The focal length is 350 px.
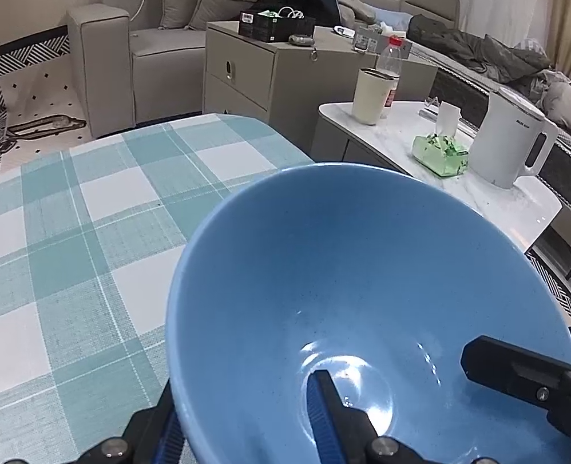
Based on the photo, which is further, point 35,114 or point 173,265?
point 35,114

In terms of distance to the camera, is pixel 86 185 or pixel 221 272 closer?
pixel 221 272

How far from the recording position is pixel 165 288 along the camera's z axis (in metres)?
0.275

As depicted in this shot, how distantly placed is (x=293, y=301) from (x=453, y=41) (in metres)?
2.277

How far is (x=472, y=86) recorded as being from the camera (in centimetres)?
135.6

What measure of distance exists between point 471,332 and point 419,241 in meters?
0.055

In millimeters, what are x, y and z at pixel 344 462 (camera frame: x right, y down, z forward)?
(15, 54, 70)

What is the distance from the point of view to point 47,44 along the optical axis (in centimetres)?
135.9

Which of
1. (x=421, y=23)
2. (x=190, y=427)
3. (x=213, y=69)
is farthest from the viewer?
(x=421, y=23)

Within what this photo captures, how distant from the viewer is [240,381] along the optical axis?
122mm

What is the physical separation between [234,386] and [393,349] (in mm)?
99

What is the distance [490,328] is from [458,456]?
0.065m

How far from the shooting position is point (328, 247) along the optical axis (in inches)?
6.84

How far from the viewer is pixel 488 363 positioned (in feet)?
0.382

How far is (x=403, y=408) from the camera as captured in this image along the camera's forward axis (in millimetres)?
160

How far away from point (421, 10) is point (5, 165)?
10.327 ft

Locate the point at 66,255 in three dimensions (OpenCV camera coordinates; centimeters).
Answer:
(-20.3, 1.5, 28.1)

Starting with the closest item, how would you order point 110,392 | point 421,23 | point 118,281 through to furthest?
point 110,392 → point 118,281 → point 421,23

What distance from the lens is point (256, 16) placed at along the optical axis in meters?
0.796

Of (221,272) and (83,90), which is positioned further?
(83,90)

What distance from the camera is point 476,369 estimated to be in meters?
0.120

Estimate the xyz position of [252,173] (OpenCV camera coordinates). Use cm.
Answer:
(-3.9, -7.2, 41.9)

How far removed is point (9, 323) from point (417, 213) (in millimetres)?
310
